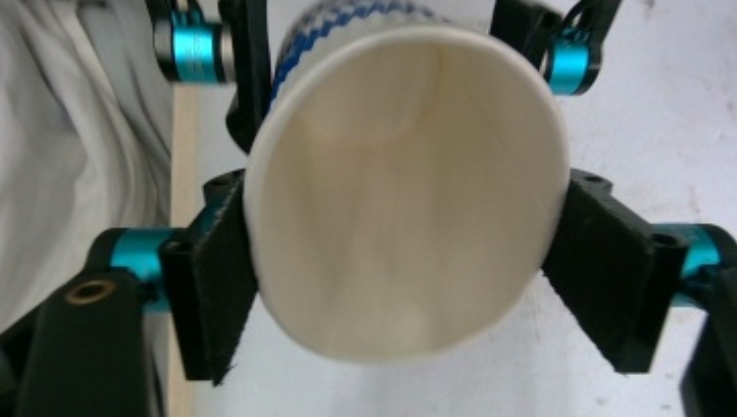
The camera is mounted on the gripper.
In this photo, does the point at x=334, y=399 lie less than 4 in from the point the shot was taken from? no
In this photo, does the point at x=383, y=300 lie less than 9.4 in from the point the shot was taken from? yes
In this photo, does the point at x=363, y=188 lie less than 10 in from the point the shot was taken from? yes
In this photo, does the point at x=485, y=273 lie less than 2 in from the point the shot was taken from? no
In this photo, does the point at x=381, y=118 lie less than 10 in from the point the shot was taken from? yes
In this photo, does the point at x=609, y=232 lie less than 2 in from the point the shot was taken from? no
